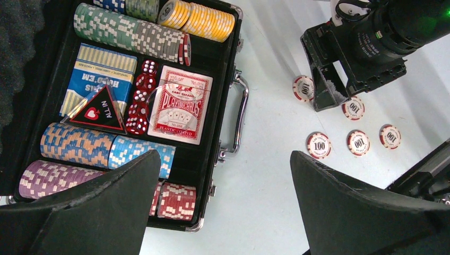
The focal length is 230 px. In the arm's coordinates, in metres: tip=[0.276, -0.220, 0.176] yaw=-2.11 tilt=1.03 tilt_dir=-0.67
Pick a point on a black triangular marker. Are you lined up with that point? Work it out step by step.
Black triangular marker: pixel (98, 115)
Where the gripper would land if lowered straight down: (201, 156)
Gap right in the picture ≈ -0.118 m
Gap up in the picture ≈ 0.046 m
Picture right, in the arm's axes = (cos(yaw), sin(yaw)) = (cos(-2.11), sin(-2.11)) = (-0.513, -0.858)
Picture up, in the arm's axes = (-sin(yaw), cos(yaw)) = (0.858, -0.513)
Move = gap right × picture right + gap up × picture up = -0.118 × (-0.513, -0.858) + 0.046 × (0.858, -0.513) = (0.100, 0.078) m
Target = tip + move = (0.276, -0.220) + (0.100, 0.078) = (0.376, -0.142) m
Length of the move = √(0.100² + 0.078²) = 0.127 m
Lined up (within 0.02 m)? 0.127 ≥ 0.02, so no
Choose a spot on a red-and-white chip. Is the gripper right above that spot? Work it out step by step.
Red-and-white chip: pixel (318, 143)
Where the gripper would land if lowered straight down: (201, 156)
Gap right in the picture ≈ 0.181 m
Gap up in the picture ≈ 0.020 m
Picture right, in the arm's axes = (cos(yaw), sin(yaw)) = (cos(-2.11), sin(-2.11)) = (-0.513, -0.858)
Picture up, in the arm's axes = (-sin(yaw), cos(yaw)) = (0.858, -0.513)
Move = gap right × picture right + gap up × picture up = 0.181 × (-0.513, -0.858) + 0.020 × (0.858, -0.513) = (-0.076, -0.166) m
Target = tip + move = (0.276, -0.220) + (-0.076, -0.166) = (0.200, -0.386) m
Length of the move = √((-0.076)² + (-0.166)²) = 0.183 m
Lined up (within 0.02 m)? 0.183 ≥ 0.02, so no
